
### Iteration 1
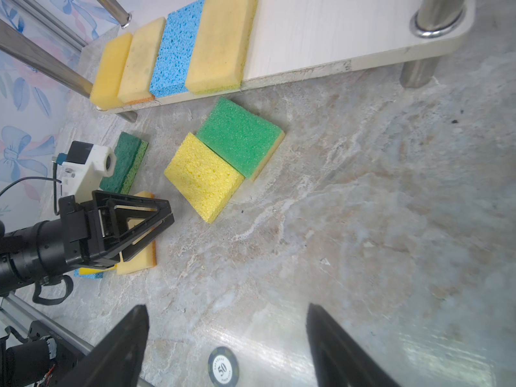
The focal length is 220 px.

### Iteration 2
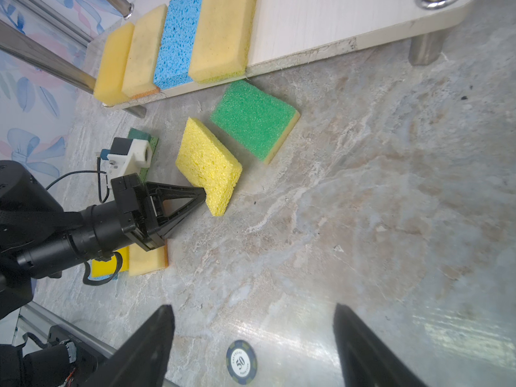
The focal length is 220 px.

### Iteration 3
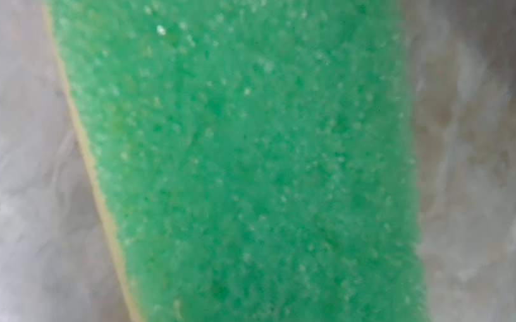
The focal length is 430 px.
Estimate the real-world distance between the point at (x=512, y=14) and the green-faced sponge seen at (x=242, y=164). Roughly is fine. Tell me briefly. 91 mm
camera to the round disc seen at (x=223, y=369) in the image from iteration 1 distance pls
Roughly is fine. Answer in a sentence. I'd estimate 245 mm.
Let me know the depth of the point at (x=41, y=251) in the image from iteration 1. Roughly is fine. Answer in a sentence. It's 189 mm away.
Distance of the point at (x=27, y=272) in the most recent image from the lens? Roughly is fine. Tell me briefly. 93 mm.
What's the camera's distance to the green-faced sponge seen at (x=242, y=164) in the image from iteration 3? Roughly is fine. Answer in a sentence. It's 92 mm away.
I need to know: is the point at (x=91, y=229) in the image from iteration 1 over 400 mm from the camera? nope
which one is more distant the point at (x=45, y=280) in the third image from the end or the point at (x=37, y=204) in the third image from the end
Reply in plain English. The point at (x=37, y=204) in the third image from the end, by depth.
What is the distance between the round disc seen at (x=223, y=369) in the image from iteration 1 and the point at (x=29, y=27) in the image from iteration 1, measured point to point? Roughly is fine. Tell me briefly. Approximately 934 mm.
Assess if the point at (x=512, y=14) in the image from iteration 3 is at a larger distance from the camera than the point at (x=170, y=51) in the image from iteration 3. yep
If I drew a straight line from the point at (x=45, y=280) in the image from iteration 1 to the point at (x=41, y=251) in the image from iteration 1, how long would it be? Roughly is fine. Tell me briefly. Estimated: 37 mm.
